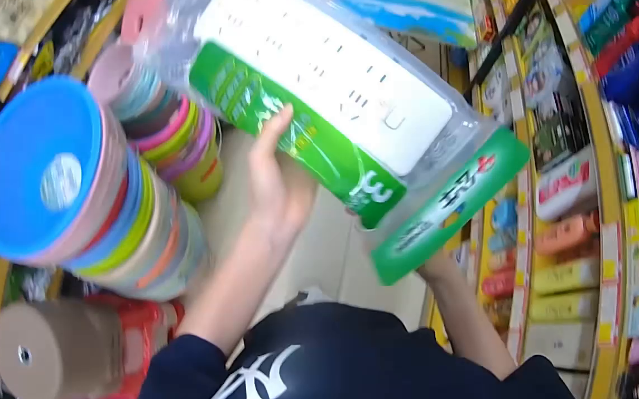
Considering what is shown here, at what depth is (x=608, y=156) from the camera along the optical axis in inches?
16.55

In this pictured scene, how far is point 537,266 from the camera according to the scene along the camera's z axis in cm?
60.5

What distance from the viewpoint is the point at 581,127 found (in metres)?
0.609

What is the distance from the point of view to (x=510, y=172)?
241 millimetres

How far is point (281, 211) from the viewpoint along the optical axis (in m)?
0.290

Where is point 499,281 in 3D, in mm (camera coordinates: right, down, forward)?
(479, 213, 797)

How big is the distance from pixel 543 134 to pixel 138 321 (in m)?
1.266

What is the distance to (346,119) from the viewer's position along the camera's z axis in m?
0.268

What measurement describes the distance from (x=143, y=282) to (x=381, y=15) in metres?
1.240

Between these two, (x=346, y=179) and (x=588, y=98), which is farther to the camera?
(x=588, y=98)

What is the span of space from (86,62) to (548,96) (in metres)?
1.311

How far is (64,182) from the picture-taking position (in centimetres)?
55.9

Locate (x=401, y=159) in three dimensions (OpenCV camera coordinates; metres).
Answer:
(0.066, -0.032, 0.272)

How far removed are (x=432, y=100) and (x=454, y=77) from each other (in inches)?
59.79

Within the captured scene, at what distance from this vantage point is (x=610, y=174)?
1.348ft

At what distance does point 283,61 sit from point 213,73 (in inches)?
2.34

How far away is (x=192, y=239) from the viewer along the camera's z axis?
98.8cm

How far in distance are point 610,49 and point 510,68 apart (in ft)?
1.344

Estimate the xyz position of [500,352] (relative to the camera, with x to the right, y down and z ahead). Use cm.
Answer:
(22.7, 18.7, 35.0)
